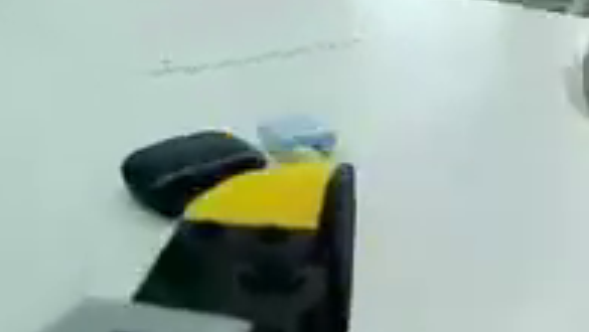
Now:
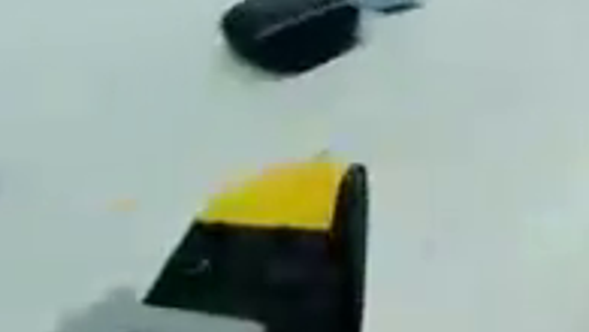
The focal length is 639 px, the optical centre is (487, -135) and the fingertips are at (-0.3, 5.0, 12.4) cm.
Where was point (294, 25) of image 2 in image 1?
[195, 174]
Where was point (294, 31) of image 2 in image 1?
[194, 180]
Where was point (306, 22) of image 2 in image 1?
[208, 172]
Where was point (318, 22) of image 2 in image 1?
[218, 173]
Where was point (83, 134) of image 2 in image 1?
out of view
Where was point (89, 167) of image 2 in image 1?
out of view
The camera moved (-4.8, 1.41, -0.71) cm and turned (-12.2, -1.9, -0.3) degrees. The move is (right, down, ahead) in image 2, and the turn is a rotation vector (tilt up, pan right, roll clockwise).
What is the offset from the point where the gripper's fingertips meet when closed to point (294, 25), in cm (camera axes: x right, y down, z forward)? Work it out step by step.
In image 1: (195, 174)
Lens distortion: too large to triangulate
Depth ≈ 33.6 cm
Right of the camera ≈ -10.7 cm
Down from the camera ≈ 8.9 cm
Offset = (right, down, depth) − fingertips = (-10.7, 8.9, 33.6) − (-0.3, 5.0, 12.4) = (-10.4, 3.9, 21.2) cm
Between the fingers? no
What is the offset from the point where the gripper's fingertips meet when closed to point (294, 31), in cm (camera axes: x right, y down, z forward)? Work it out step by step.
In image 1: (194, 180)
Lens distortion: too large to triangulate
Depth ≈ 33.5 cm
Right of the camera ≈ -10.7 cm
Down from the camera ≈ 9.2 cm
Offset = (right, down, depth) − fingertips = (-10.7, 9.2, 33.5) − (-0.3, 5.0, 12.4) = (-10.4, 4.2, 21.1) cm
Between the fingers? no
